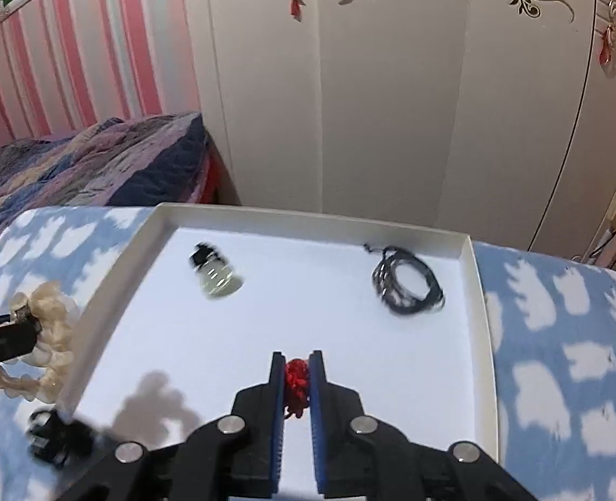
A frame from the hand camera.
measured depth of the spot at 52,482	6.0in
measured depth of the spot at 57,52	54.0in
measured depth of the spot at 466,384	8.8in
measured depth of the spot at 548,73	26.6in
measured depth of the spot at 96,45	53.8in
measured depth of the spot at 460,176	38.7in
